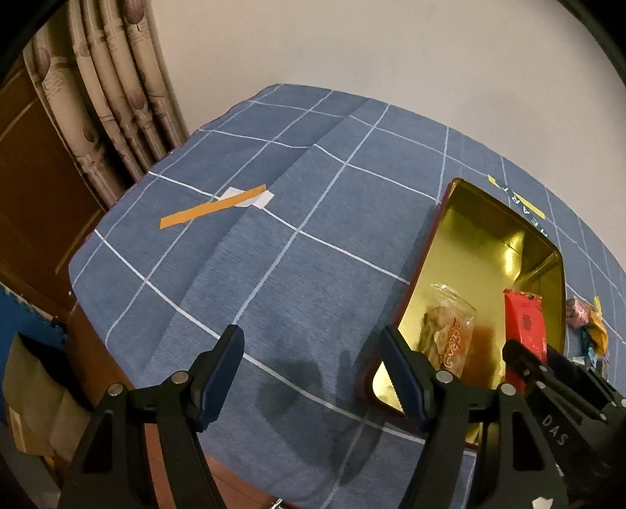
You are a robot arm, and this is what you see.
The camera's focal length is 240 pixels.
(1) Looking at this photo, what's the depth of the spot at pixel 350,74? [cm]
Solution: Around 37.3 centimetres
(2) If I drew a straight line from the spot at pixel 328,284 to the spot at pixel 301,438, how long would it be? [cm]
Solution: Around 12.9 centimetres
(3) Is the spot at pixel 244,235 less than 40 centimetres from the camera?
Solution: Yes
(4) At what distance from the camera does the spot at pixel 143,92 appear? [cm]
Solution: Around 51.5 centimetres
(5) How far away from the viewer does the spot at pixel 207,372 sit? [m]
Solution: Around 0.075 metres
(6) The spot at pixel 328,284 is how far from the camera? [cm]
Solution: Around 20.6 centimetres
